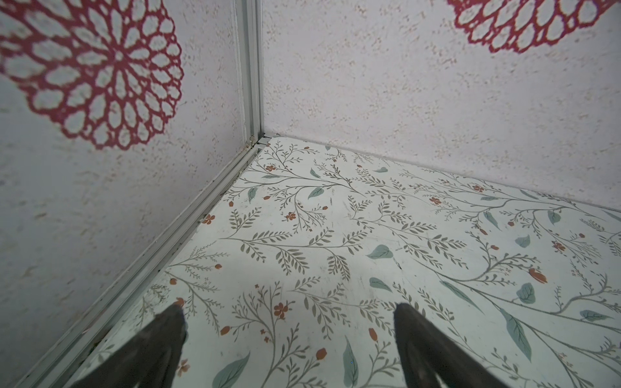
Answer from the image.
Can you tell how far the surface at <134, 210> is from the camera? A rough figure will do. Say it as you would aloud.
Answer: two hundred sixty-nine millimetres
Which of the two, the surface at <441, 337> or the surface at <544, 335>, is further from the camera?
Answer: the surface at <544, 335>
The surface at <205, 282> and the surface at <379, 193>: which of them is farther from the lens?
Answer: the surface at <379, 193>
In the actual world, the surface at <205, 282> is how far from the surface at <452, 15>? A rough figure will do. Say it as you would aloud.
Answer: four hundred fifty-four millimetres
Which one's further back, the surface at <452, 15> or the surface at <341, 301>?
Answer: the surface at <452, 15>
